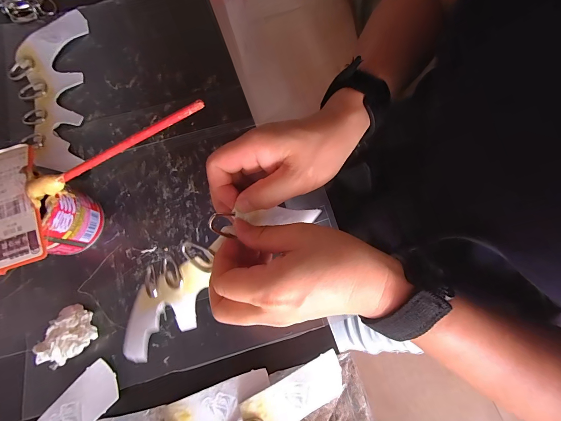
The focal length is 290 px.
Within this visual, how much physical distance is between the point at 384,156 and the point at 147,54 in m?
0.302

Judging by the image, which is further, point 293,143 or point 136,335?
point 136,335

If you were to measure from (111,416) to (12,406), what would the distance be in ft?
0.277

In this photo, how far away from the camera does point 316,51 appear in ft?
4.293

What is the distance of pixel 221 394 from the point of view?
0.253 metres

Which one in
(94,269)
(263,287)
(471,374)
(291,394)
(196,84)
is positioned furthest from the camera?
(196,84)

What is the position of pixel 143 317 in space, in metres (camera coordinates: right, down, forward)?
(-0.123, 0.096, 0.259)

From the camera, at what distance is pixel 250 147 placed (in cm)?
20.0

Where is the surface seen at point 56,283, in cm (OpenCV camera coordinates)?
(-21.9, 7.1, 28.0)

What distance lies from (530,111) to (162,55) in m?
0.380

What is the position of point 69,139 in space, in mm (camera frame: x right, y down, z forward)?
(-230, -77, 313)

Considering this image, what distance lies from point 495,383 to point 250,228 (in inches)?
7.57

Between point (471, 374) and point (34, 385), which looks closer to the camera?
point (471, 374)

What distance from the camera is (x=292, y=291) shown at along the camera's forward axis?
167 mm

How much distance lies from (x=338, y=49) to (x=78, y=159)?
51.01 inches

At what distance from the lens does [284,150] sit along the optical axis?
198 millimetres

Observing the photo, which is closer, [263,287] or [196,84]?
[263,287]

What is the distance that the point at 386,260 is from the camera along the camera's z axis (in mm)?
183

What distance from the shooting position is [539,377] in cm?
17.8

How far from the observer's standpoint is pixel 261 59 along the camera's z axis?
4.236 ft

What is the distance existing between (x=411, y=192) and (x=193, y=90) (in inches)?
10.31

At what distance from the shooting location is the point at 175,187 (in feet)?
0.993

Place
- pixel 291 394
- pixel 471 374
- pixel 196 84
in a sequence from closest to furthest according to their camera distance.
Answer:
1. pixel 471 374
2. pixel 291 394
3. pixel 196 84
